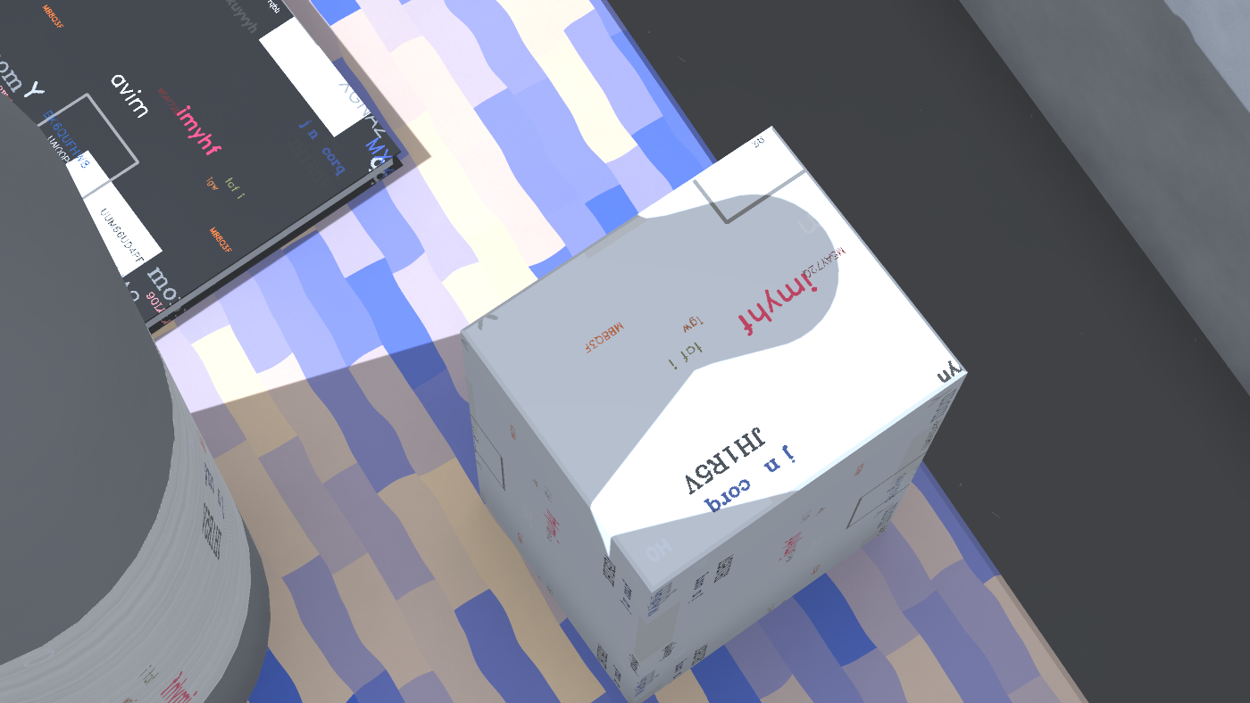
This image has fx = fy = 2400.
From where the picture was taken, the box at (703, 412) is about forty-seven centimetres away.
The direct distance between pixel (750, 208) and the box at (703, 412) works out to four centimetres.
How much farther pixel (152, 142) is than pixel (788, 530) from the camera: eleven centimetres.
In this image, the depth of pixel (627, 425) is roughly forty-seven centimetres.
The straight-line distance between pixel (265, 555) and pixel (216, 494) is ten centimetres.
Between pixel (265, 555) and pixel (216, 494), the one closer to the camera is pixel (216, 494).
